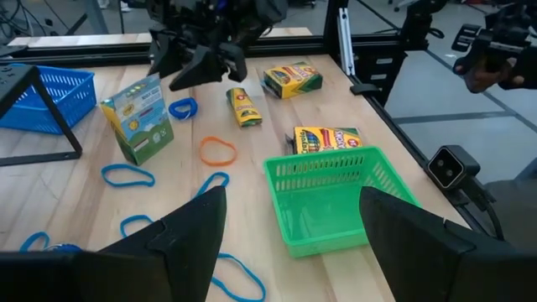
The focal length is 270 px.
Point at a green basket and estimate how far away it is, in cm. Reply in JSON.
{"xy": [317, 180], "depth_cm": 35.9}
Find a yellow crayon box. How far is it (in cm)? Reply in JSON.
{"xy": [291, 80], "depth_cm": 52.8}
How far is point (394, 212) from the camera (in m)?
0.08
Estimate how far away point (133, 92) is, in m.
0.34
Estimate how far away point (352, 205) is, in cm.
34.6
